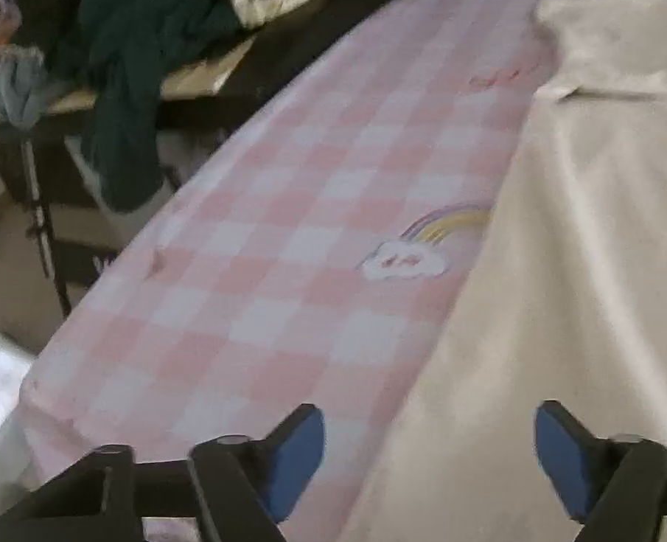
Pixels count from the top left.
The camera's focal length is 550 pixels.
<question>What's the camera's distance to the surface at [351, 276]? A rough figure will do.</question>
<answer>25cm</answer>
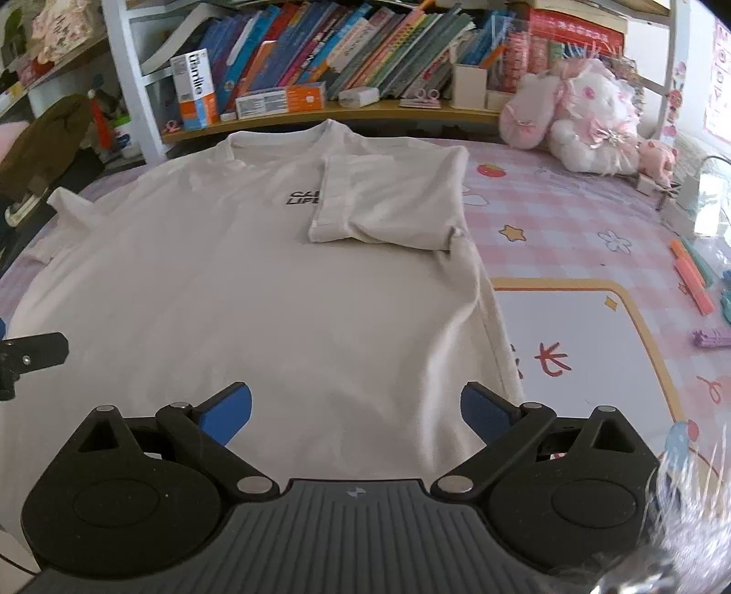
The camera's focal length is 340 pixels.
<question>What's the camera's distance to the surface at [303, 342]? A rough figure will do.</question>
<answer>22cm</answer>
